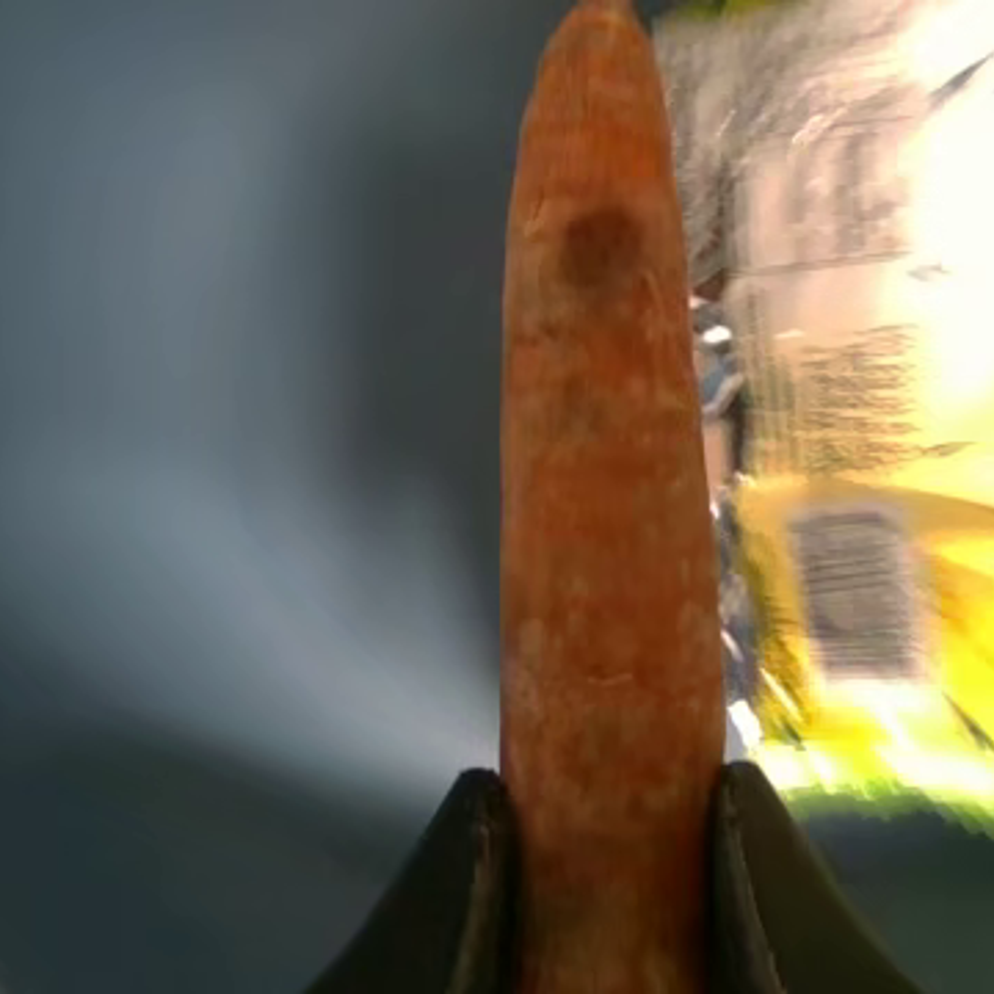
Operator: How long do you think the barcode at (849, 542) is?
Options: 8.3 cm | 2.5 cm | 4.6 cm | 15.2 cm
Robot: 2.5 cm
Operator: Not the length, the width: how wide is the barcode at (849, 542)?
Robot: 1.6 cm
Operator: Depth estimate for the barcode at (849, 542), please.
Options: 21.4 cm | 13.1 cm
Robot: 13.1 cm
